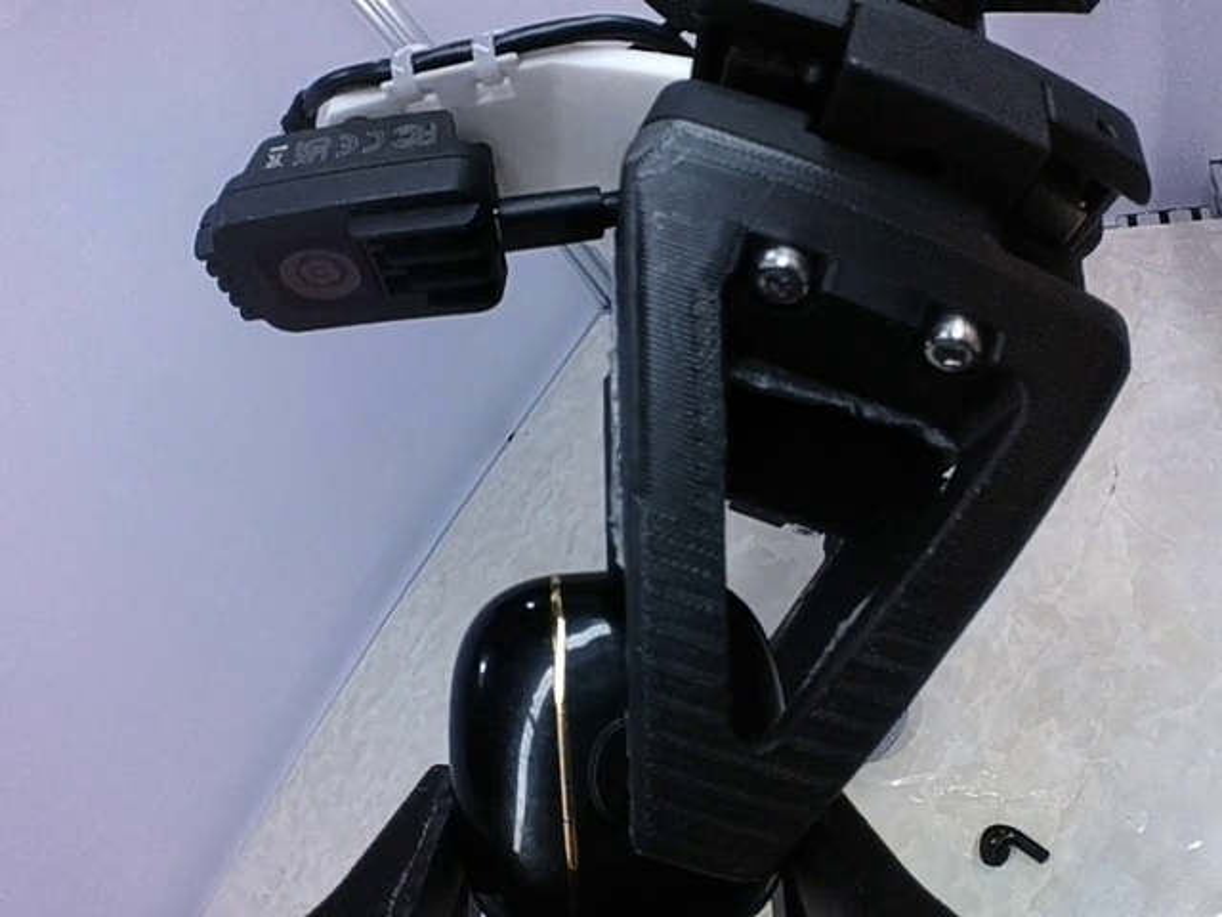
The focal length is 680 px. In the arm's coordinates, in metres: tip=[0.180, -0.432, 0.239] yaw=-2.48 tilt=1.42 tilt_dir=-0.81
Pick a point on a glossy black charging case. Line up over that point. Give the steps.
Glossy black charging case: pixel (527, 734)
Spot straight below the gripper: (621, 793)
Offset right in the image ≈ 0.006 m, ignoring height (the point only appears left of the landing spot because of the viewpoint)
Offset up in the image ≈ -0.004 m
Image right, in the arm's axes = (cos(yaw), sin(yaw)) = (cos(-2.48), sin(-2.48)) = (-0.789, -0.614)
Image up, in the arm's axes = (-sin(yaw), cos(yaw)) = (0.614, -0.789)
Move = offset right × image right + offset up × image up = 0.006 × (-0.789, -0.614) + (-0.004) × (0.614, -0.789) = (-0.007, -0.001) m
Goal = tip + move = (0.180, -0.432) + (-0.007, -0.001) = (0.173, -0.433) m
Length of the move = √((-0.007)² + (-0.001)²) = 0.007 m
Lined up to begin with (within 0.02 m)? 0.007 < 0.02, so yes
